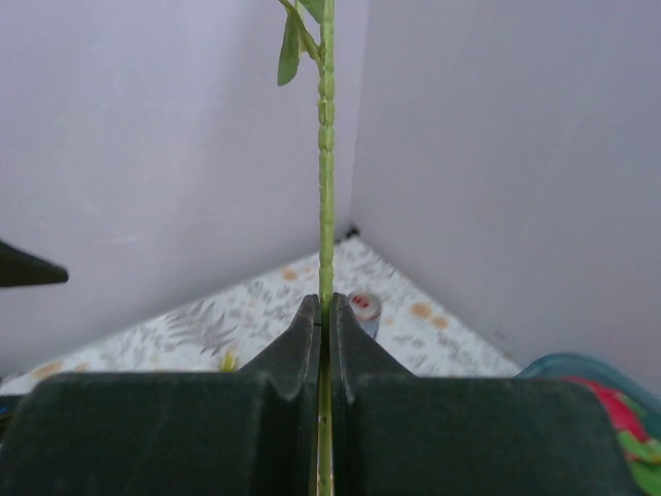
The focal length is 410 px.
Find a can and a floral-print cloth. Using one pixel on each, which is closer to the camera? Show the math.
Can: at (366, 304), depth ~ 55.5 cm
Floral-print cloth: at (240, 319), depth ~ 69.8 cm
Compare the depths: 55.5 < 69.8
Closer to the camera: can
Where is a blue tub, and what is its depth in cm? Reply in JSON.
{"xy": [554, 366], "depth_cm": 55.6}
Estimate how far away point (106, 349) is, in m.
0.64
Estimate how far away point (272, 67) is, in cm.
62.0
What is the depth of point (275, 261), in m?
0.86
